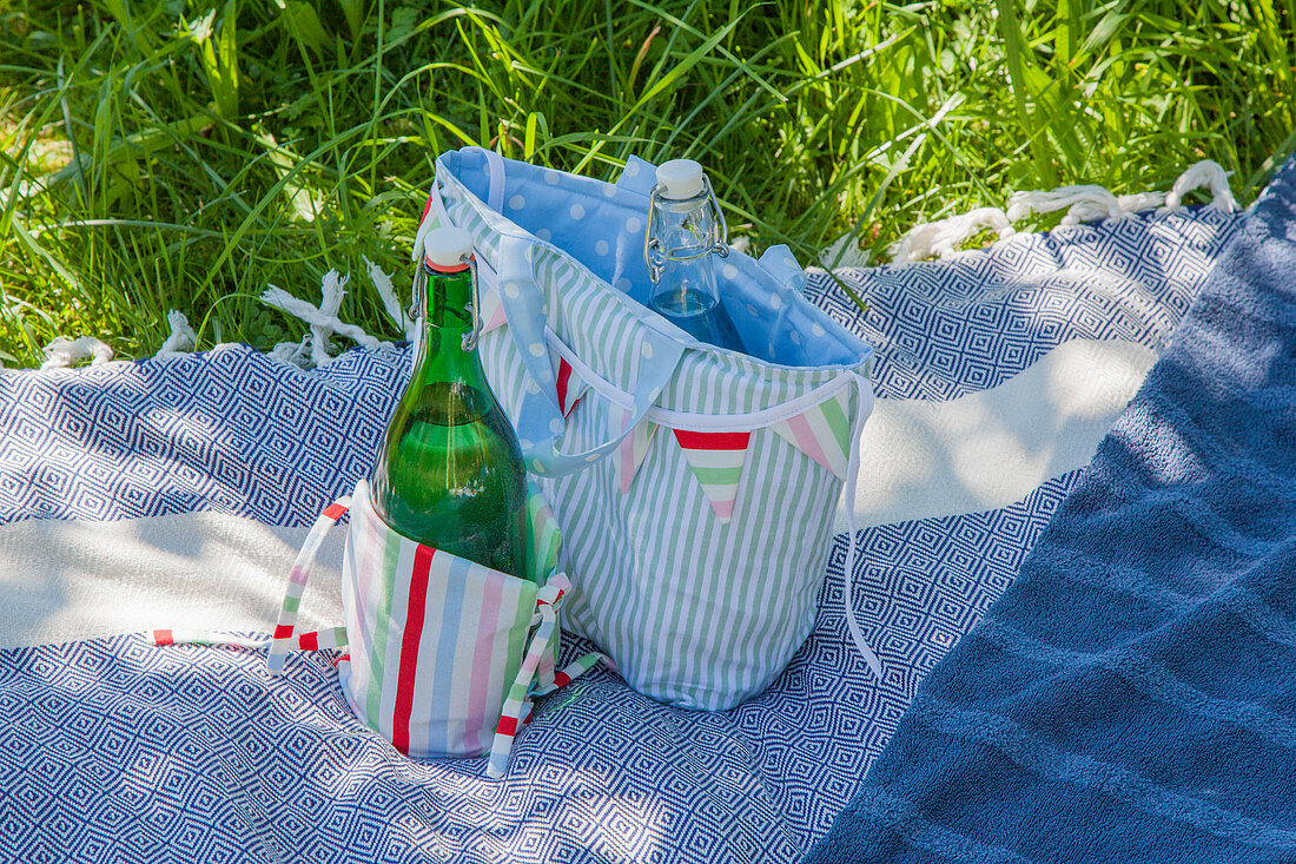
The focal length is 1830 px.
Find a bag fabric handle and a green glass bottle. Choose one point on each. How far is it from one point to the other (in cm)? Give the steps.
Bag fabric handle: at (541, 370), depth ≈ 110.8 cm
Green glass bottle: at (453, 430), depth ≈ 104.1 cm
Offset in the image plane ≈ 5.9 cm
Depth offset = 110.8 - 104.1 = 6.7 cm
Distance = √(offset in the image plane² + depth offset²) = √(5.9² + 6.7²) = 8.9 cm
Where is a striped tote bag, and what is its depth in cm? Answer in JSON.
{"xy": [663, 428], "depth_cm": 105.6}
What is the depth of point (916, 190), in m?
1.62
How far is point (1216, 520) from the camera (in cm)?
122.5
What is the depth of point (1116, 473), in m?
1.26
